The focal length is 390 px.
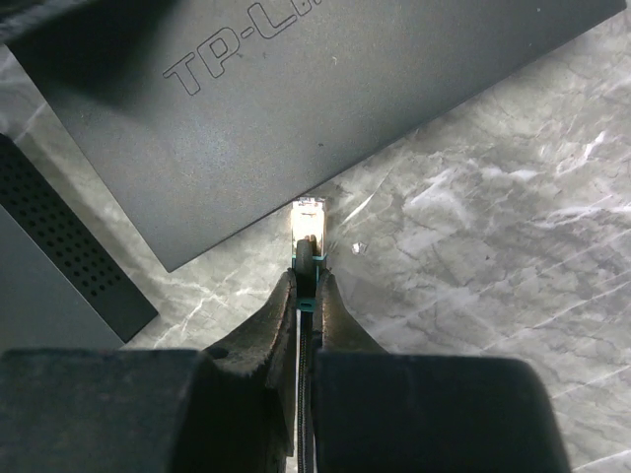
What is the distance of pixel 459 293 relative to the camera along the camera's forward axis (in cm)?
15.3

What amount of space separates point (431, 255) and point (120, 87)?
0.402 ft

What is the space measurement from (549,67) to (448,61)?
4.4cm

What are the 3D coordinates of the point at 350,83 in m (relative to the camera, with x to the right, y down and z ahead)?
(0.008, -0.044, 0.113)

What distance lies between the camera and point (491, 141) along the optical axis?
5.32 inches

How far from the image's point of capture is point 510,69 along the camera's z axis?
0.347 ft

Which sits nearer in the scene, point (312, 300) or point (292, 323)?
point (292, 323)

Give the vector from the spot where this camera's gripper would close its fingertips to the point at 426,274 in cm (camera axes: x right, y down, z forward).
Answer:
(4.6, -0.3, 0.4)

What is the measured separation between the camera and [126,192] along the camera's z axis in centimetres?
13.2

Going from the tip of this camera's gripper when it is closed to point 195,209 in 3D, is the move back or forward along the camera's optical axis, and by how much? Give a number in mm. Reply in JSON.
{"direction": "back", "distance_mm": 18}

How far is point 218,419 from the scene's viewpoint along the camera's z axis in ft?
0.140

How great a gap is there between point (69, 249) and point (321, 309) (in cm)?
11.5

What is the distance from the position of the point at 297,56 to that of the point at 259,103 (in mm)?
18

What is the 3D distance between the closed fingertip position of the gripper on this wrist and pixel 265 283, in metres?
0.024

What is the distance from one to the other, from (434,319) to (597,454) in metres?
0.096

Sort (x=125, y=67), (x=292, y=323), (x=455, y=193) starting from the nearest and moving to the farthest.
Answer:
(x=292, y=323) → (x=125, y=67) → (x=455, y=193)

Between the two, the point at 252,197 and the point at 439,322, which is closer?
the point at 252,197

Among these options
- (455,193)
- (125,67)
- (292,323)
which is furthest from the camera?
(455,193)

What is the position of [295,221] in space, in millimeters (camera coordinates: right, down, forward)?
(-10, -5, 139)

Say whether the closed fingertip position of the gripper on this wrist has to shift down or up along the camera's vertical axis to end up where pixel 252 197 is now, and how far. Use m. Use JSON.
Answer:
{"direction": "up", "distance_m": 0.031}

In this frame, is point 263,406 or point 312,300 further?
point 312,300

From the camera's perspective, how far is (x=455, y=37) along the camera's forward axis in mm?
106

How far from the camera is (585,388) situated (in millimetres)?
158

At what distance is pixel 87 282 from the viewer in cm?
15.4

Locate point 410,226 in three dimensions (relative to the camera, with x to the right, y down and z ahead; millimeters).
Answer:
(33, -3, 148)

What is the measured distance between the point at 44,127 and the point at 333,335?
15.2cm

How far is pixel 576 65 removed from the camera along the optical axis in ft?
0.409
